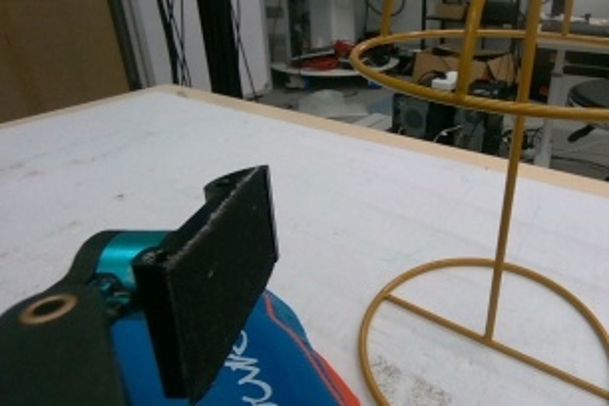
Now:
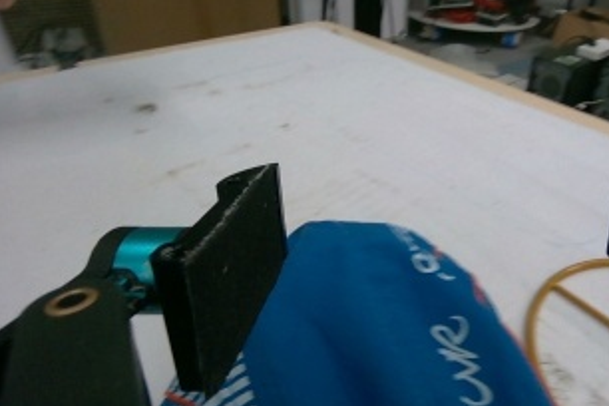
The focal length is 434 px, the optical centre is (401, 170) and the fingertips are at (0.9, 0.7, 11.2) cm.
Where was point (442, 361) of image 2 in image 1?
[229, 371]
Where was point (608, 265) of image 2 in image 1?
[433, 268]
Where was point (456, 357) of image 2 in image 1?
[240, 365]
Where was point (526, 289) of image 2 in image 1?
[361, 304]
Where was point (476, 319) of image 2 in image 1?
[261, 332]
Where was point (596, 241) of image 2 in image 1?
[423, 250]
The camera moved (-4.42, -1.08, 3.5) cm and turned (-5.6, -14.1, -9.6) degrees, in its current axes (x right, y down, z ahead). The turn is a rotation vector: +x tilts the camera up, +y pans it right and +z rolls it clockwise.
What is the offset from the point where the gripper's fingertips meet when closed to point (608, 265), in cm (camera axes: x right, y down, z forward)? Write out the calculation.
In image 1: (433, 268)
Lens distortion: small
Corrected for the turn = (433, 268) rotated by (5.6, 14.1, 9.6) degrees = (528, 241)
Disparity in x = 528 - 608 = -80 px
Pixels from centre = 528 - 401 = 127 px
Depth = (focal length * move right - pixels from centre * move ahead) / disparity = (434 * (-4.42) - 127 * 3.5) / (-80) = (-1918.28 - 444.5) / (-80) = -2362.78 / (-80) = 29.5 cm
Right of the camera = (x - centre x) * depth / focal length = (608 - 401) * 29.5 / 434 = 14.1 cm
Down from the camera = (y - centre y) * depth / focal length = (265 - 170) * 29.5 / 434 = 6.5 cm
From the fingertips = (right, down, depth) - fingertips = (14.1, 6.5, 29.5) - (0.9, 0.7, 11.2) = (13.2, 5.8, 18.3) cm
Would closing now pinch that exact spot? no
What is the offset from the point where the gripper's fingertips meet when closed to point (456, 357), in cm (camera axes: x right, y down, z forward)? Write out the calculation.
In image 1: (240, 365)
Lens distortion: small
Corrected for the turn = (240, 365) rotated by (5.6, 14.1, 9.6) degrees = (333, 288)
Disparity in x = 333 - 456 = -123 px
Pixels from centre = 333 - 401 = -68 px
Depth = (focal length * move right - pixels from centre * move ahead) / disparity = (434 * (-4.42) - (-68) * 3.5) / (-123) = (-1918.28 - (-238)) / (-123) = -1680.28 / (-123) = 13.7 cm
Right of the camera = (x - centre x) * depth / focal length = (456 - 401) * 13.7 / 434 = 1.7 cm
Down from the camera = (y - centre y) * depth / focal length = (357 - 170) * 13.7 / 434 = 5.9 cm
From the fingertips = (right, down, depth) - fingertips = (1.7, 5.9, 13.7) - (0.9, 0.7, 11.2) = (0.8, 5.2, 2.5) cm
Would closing now pinch that exact spot? no
